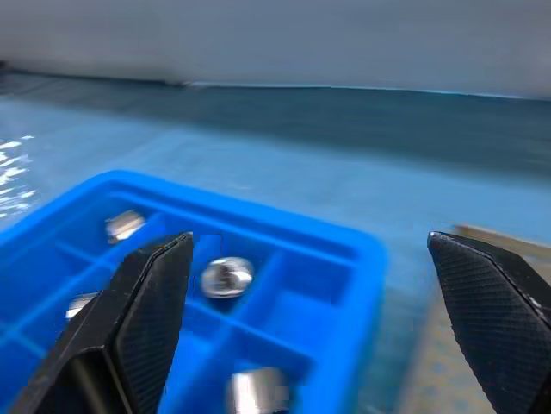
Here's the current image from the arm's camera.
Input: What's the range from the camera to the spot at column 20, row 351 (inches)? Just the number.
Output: 7.0
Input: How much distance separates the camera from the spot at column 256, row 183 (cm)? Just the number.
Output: 34.4
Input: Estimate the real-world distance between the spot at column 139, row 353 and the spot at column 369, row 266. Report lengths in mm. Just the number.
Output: 126
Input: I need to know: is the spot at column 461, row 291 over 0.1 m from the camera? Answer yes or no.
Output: no
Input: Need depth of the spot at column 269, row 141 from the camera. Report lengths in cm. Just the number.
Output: 41.8
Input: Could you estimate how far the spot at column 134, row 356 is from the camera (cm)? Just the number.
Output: 6.1
